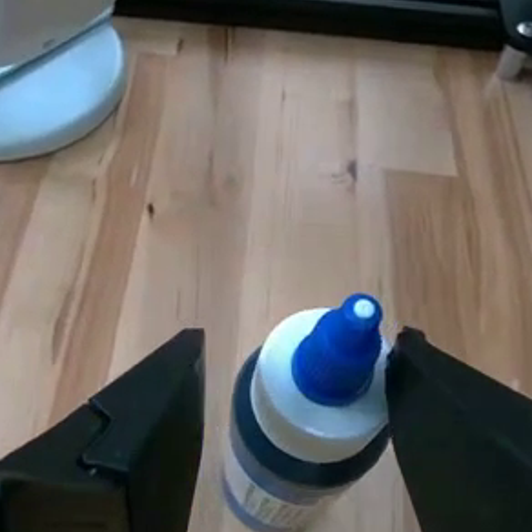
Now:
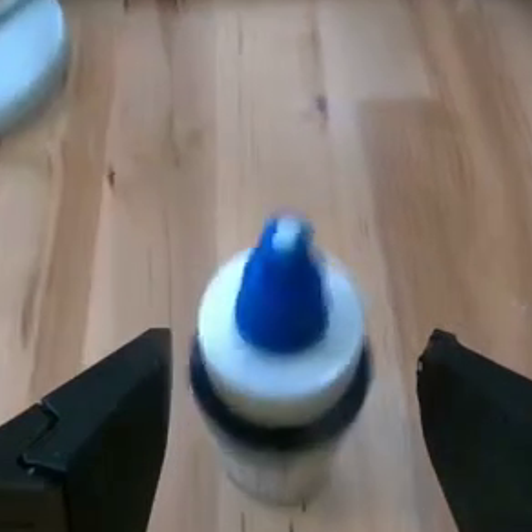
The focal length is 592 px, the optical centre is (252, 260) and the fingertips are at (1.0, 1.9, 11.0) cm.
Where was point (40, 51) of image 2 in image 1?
[98, 82]
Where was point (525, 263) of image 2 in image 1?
[523, 339]
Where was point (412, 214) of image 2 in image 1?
[425, 280]
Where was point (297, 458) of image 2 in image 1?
[309, 492]
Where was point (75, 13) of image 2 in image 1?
[132, 50]
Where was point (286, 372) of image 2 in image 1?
[327, 420]
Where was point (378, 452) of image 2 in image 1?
[371, 497]
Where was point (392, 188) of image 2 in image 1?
[409, 253]
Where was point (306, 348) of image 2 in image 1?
[347, 401]
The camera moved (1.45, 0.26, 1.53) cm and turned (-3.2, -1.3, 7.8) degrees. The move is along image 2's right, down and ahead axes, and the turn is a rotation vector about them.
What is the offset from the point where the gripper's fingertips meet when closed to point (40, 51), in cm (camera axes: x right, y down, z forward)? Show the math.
In image 1: (98, 82)
Lens distortion: small
Corrected for the turn = (98, 82) rotated by (3.2, 1.3, -7.8) degrees = (84, 69)
Shift in x = 84 - 40 = 44 px
Pixels from centre = 84 - 252 = -168 px
Depth = (focal length * move right - pixels from centre * move ahead) / shift = (592 * 1.45 - (-168) * 1.53) / 44 = (858.4 - (-257.04)) / 44 = 1115.44 / 44 = 25.4 cm
Right of the camera = (x - centre x) * depth / focal length = (40 - 252) * 25.4 / 592 = -9.1 cm
Down from the camera = (y - centre y) * depth / focal length = (51 - 260) * 25.4 / 592 = -9.0 cm
From the fingertips = (right, down, depth) - fingertips = (-9.1, -9.0, 25.4) - (1.0, 1.9, 11.0) = (-10.1, -10.9, 14.4) cm
Between the fingers? no
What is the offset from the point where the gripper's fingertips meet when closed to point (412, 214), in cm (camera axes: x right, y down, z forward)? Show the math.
In image 1: (425, 280)
Lens distortion: small
Corrected for the turn = (425, 280) rotated by (3.2, 1.3, -7.8) degrees = (439, 222)
Shift in x = 439 - 412 = 27 px
Pixels from centre = 439 - 252 = 187 px
Depth = (focal length * move right - pixels from centre * move ahead) / shift = (592 * 1.45 - 187 * 1.53) / 27 = (858.4 - 286.11) / 27 = 572.29 / 27 = 21.2 cm
Right of the camera = (x - centre x) * depth / focal length = (412 - 252) * 21.2 / 592 = 5.7 cm
Down from the camera = (y - centre y) * depth / focal length = (214 - 260) * 21.2 / 592 = -1.6 cm
From the fingertips = (right, down, depth) - fingertips = (5.7, -1.6, 21.2) - (1.0, 1.9, 11.0) = (4.7, -3.5, 10.2) cm
Between the fingers? no
